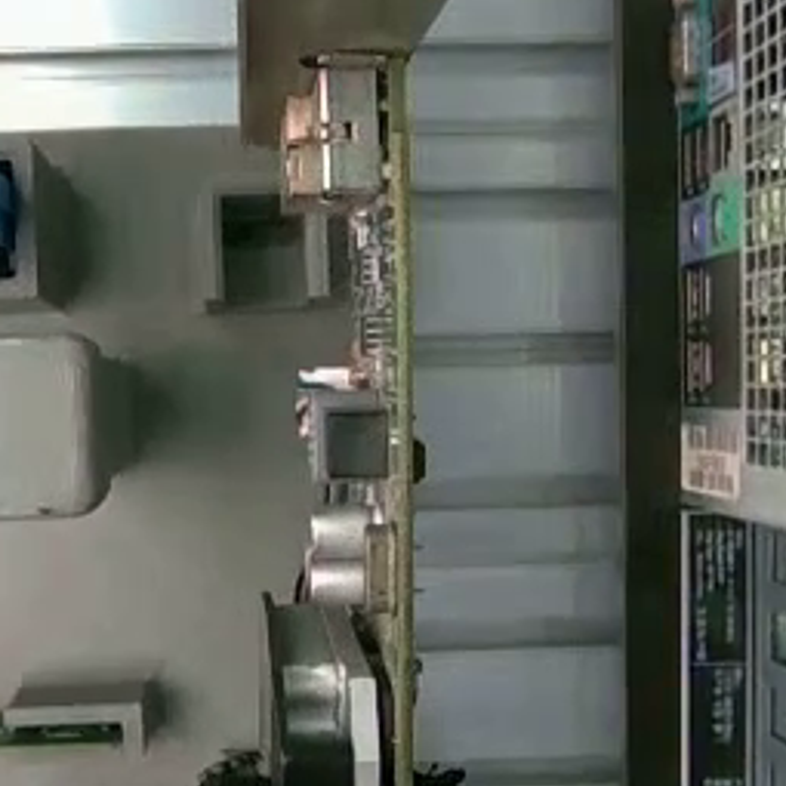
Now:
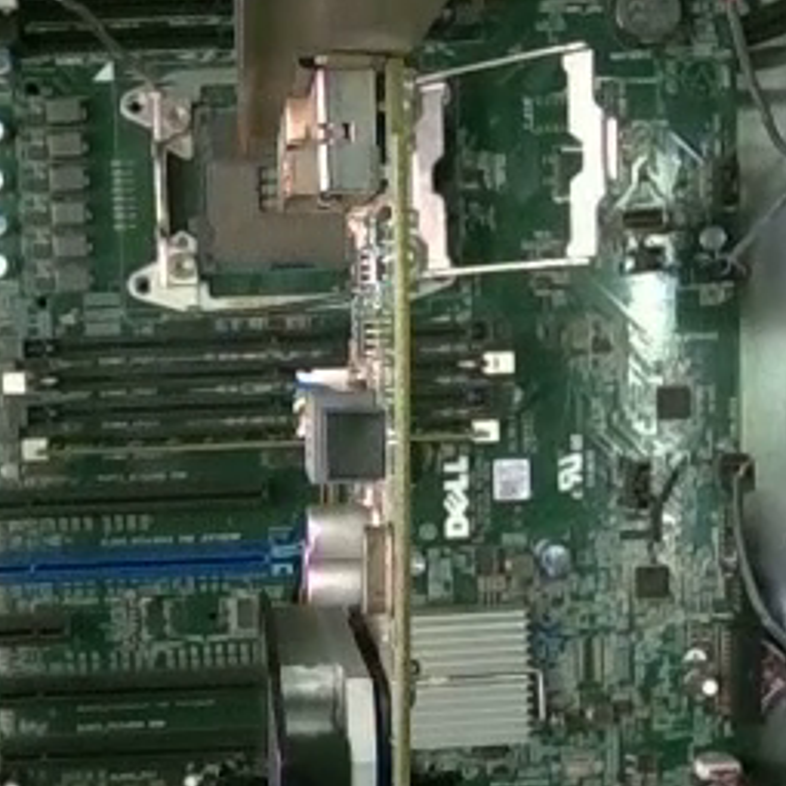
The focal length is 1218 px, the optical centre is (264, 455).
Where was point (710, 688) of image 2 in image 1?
out of view
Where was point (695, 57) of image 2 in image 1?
out of view
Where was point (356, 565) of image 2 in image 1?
moved
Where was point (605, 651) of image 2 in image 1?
out of view
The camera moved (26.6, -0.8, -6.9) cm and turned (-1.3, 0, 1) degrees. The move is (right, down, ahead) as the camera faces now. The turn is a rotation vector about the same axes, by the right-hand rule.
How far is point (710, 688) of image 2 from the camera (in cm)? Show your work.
Match in image 1: out of view, so can't triangulate
Depth by eye ≈ 39.2 cm
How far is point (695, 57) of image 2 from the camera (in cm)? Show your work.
Match in image 1: out of view, so can't triangulate
Depth by eye ≈ 38.4 cm
